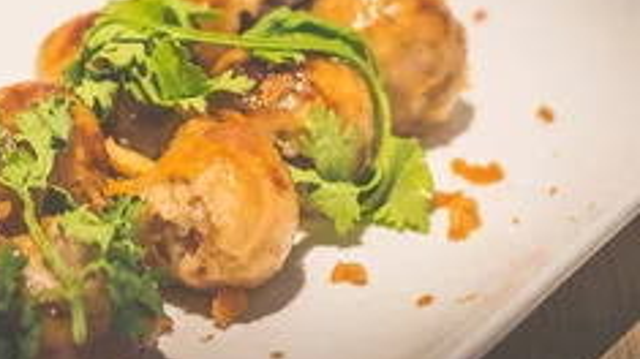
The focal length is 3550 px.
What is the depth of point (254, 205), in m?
0.562
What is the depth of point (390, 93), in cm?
60.6
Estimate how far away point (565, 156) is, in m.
0.603
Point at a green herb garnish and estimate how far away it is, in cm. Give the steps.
Location: (273, 39)
Edge pixels: (96, 17), (431, 183)
Span in the image = sqrt((431 - 96)**2 + (183 - 17)**2) = 374 px
Physical span ~ 6.2 cm
Distance = focal length * physical span / span in the image = 3550 * 6.2 / 374 = 58.9 cm
